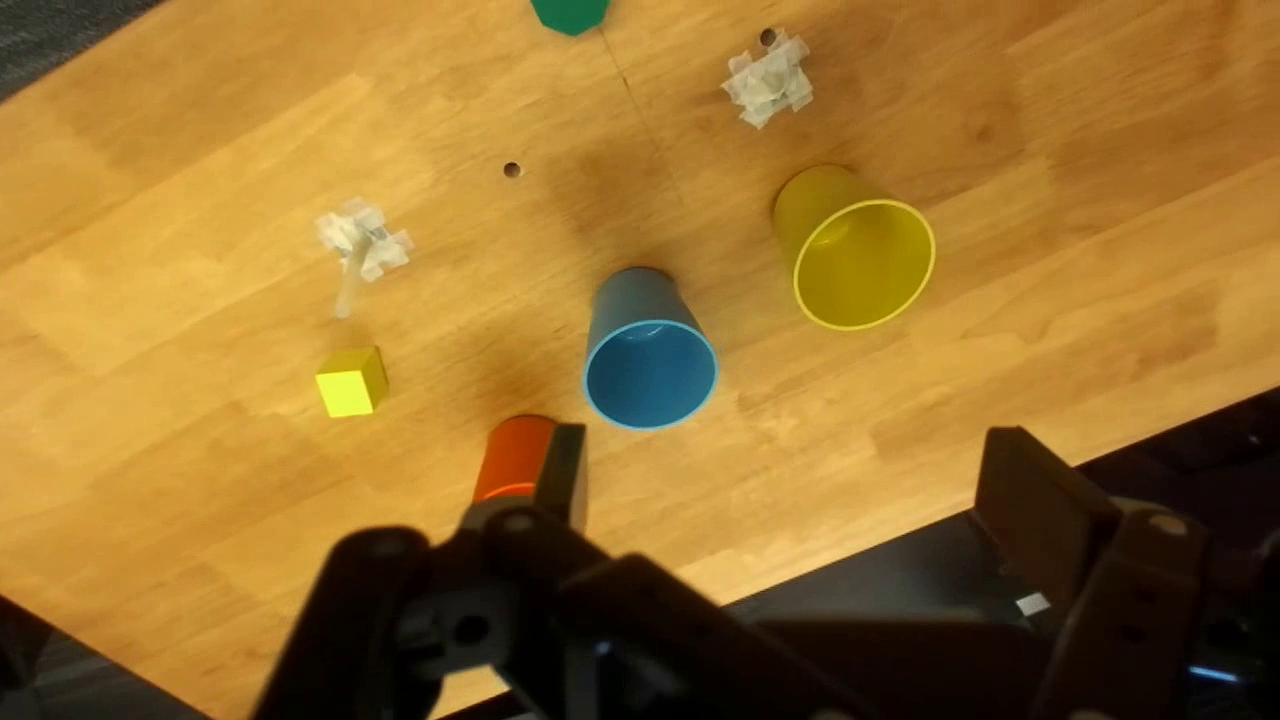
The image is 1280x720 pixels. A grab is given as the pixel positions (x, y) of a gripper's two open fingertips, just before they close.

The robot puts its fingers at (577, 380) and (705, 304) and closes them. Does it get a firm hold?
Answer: Yes

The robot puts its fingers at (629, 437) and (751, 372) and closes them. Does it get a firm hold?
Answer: No

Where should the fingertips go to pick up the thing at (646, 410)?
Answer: [[571, 366], [719, 334]]

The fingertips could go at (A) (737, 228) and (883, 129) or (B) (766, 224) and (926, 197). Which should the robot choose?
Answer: B

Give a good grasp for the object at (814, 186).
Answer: [[781, 295], [914, 193]]

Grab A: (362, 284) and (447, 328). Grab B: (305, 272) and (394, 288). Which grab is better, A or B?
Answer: B

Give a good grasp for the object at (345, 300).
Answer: [[327, 268], [377, 280]]

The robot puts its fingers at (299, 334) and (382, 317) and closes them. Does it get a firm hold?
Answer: No

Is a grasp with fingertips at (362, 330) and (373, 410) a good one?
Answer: Yes

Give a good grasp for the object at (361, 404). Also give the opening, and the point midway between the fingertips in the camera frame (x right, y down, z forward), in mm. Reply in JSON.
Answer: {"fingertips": [[314, 378], [396, 370]], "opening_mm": 53, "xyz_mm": [-189, 7, 482]}

